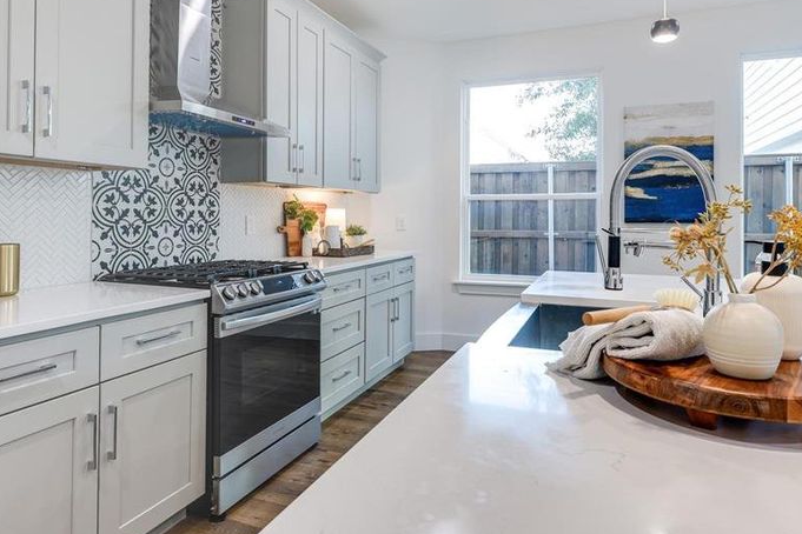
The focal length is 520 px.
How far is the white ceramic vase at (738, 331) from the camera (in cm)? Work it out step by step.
Edge pixels: (744, 293), (744, 379)
Actual size ~ 13.1 cm
Size in pixels = 379 - 293 = 86 px
Depth = focal length * actual size / size in pixels = 520 * 13.1 / 86 = 79.2 cm
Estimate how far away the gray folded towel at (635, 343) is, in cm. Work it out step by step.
Edge pixels: (551, 364), (702, 328)
Actual size ~ 27.7 cm
Size in pixels = sqrt((702 - 551)**2 + (364 - 328)**2) = 155 px
Depth = focal length * actual size / size in pixels = 520 * 27.7 / 155 = 92.9 cm
